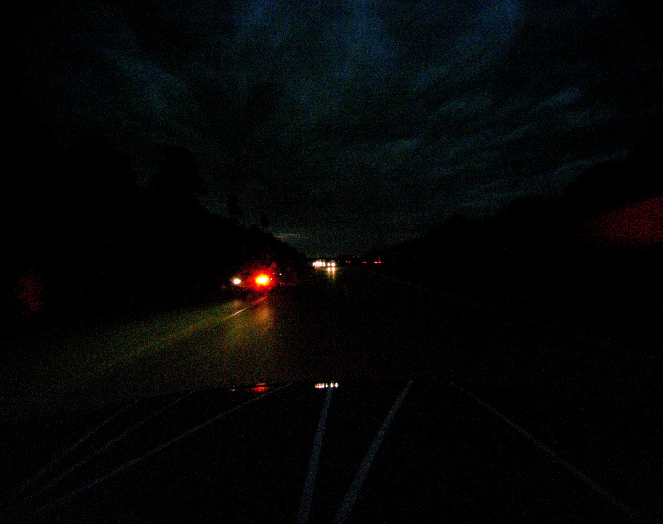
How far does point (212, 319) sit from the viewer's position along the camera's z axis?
23.6ft

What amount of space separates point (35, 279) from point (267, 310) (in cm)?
1964

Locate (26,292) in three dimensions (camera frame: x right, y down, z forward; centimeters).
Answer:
(-1811, 166, 1375)

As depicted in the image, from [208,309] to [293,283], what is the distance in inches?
388

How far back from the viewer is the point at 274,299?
10848mm

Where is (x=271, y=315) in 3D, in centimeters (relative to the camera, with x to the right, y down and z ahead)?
(-201, 164, 755)

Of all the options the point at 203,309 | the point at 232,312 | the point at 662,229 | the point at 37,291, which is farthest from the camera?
the point at 662,229

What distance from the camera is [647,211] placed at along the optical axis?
33.2 metres

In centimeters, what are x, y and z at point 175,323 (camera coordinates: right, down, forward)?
(-461, 172, 684)

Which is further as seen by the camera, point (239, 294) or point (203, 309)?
point (239, 294)

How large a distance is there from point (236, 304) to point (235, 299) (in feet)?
5.21

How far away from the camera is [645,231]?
106 ft

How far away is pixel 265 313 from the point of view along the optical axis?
794cm

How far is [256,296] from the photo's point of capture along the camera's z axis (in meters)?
11.9

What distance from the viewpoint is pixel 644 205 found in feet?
121

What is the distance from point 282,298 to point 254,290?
1772 mm

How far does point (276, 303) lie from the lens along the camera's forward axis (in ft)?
31.9

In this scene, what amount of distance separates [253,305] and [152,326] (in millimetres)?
3370

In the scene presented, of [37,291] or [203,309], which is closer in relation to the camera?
[203,309]

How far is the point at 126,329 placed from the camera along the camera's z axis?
6377mm

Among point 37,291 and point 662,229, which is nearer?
point 37,291

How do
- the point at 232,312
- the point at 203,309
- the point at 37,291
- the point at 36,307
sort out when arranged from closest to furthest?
the point at 232,312, the point at 203,309, the point at 36,307, the point at 37,291

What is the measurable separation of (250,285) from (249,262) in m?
52.6
